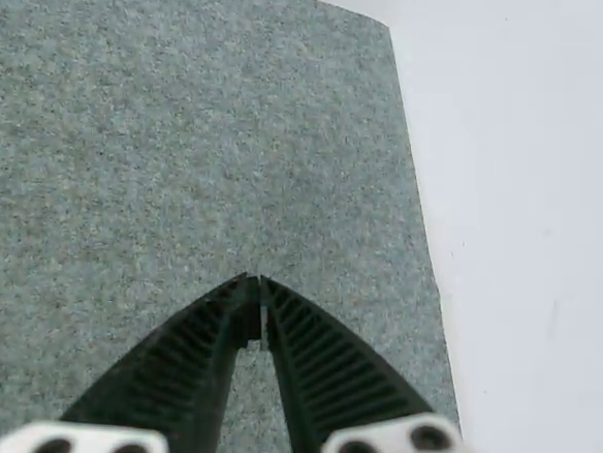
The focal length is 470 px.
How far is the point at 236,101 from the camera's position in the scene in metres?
0.379

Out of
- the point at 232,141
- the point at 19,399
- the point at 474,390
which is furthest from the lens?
the point at 474,390

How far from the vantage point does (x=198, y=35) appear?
377 millimetres

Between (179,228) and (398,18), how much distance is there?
1.111 ft

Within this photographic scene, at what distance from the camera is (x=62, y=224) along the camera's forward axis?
0.293 meters

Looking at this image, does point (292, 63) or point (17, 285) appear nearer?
point (17, 285)

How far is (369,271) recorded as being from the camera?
405 mm

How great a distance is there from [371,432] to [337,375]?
1.8 centimetres

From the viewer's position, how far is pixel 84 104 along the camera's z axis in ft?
1.043

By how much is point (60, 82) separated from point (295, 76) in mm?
192

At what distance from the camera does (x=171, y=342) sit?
0.101 meters

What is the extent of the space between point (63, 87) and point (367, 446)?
0.320 metres

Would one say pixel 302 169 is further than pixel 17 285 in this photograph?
Yes

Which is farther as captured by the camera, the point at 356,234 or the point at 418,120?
the point at 418,120

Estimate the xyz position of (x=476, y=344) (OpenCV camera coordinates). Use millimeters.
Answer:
(157, 106, 430)

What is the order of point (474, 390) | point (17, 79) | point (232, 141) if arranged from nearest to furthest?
point (17, 79), point (232, 141), point (474, 390)

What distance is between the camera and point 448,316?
0.455 metres

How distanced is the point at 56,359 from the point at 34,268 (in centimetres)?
5.6

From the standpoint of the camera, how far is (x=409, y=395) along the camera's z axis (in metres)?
0.089

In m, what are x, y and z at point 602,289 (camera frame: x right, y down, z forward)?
(0.218, 0.045, 0.347)

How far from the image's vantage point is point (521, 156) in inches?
15.62

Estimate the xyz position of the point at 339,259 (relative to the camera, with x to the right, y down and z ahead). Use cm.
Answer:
(3.1, 2.7, 39.2)

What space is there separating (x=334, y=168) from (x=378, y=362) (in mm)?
325
